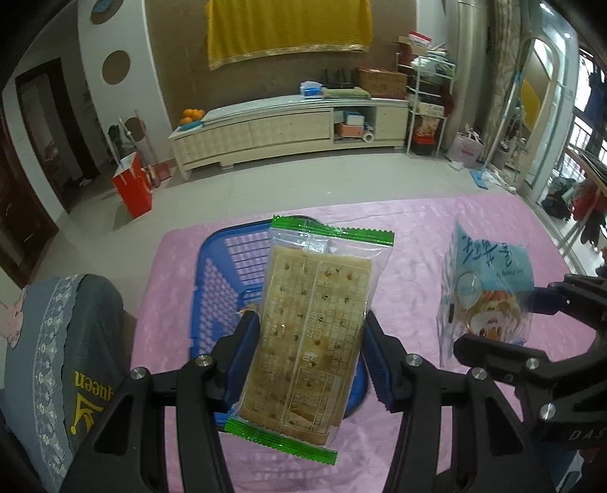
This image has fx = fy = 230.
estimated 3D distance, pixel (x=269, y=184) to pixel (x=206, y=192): 43 centimeters
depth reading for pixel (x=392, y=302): 37 centimeters
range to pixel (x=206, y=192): 140 centimeters
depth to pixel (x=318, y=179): 140 centimeters
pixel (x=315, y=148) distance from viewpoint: 154 centimeters
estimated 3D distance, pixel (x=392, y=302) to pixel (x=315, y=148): 144 centimeters
